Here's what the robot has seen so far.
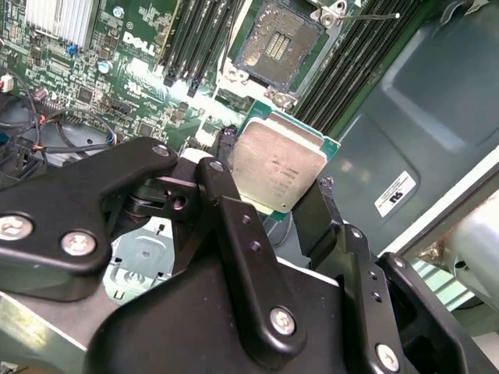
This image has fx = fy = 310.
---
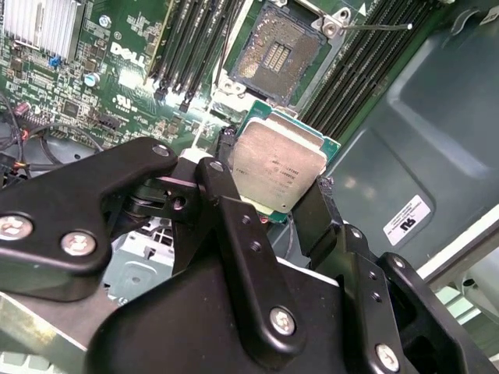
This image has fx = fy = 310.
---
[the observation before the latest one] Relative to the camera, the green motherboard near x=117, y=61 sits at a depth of 25.6 cm.
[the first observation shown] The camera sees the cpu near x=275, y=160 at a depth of 14.5 cm.
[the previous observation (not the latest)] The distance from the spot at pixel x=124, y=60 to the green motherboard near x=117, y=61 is 0.6 cm.
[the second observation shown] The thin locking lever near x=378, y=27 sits 17.6 cm from the camera.
